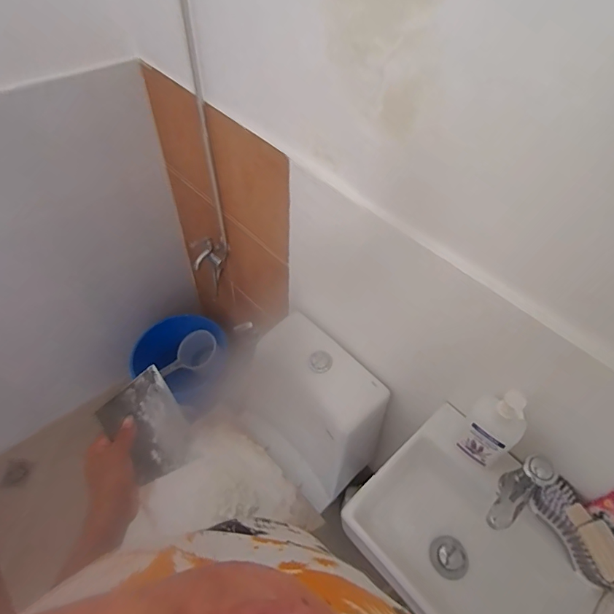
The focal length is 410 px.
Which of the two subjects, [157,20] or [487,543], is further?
[157,20]

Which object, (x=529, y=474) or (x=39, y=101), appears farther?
(x=39, y=101)

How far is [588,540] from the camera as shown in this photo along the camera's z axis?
638mm

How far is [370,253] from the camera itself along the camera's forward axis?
990mm

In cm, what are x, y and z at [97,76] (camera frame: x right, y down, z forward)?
(-57.7, -63.3, 113.8)

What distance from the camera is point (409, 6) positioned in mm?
492

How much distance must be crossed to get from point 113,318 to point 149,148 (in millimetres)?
688

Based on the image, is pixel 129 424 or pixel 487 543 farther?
pixel 487 543

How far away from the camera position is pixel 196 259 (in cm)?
130.0

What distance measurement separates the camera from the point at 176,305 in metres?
1.82

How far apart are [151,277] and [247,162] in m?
0.92

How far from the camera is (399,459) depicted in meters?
0.78

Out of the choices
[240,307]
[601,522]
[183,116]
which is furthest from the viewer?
[240,307]

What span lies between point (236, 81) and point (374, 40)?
434mm

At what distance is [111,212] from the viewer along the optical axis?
1.44 meters

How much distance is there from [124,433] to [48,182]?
1034 millimetres

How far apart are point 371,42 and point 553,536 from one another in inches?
31.33

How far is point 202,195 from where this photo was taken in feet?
5.25

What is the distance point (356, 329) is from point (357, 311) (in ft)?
0.15

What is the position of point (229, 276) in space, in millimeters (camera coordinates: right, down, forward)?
(-283, -113, 1506)

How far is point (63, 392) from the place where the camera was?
1625 millimetres

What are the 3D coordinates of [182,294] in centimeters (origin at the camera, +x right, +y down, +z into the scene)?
(-54.4, -5.6, 180.9)

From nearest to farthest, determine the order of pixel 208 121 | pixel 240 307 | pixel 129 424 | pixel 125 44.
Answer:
1. pixel 129 424
2. pixel 208 121
3. pixel 125 44
4. pixel 240 307
